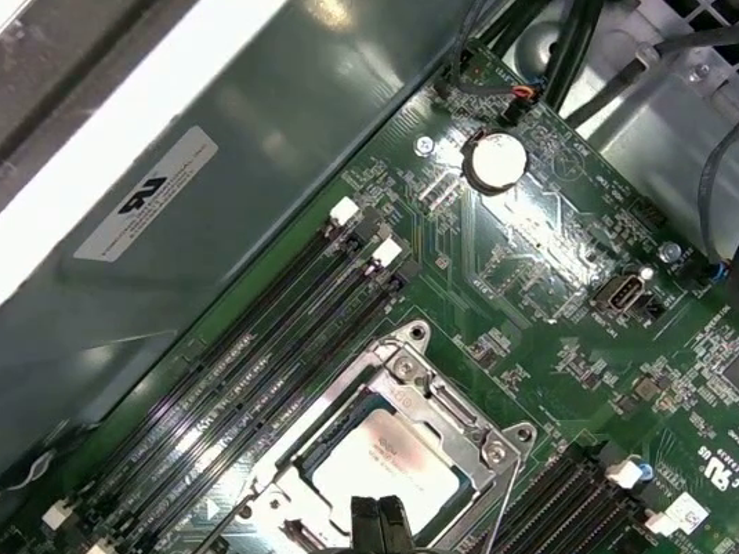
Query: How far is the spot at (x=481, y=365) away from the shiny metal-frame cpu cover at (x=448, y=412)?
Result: 22 millimeters.
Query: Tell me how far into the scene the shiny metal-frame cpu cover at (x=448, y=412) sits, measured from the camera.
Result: 199 millimeters.
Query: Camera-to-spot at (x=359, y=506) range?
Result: 145 millimeters.
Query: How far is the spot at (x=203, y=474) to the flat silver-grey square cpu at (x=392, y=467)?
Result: 71 millimeters.
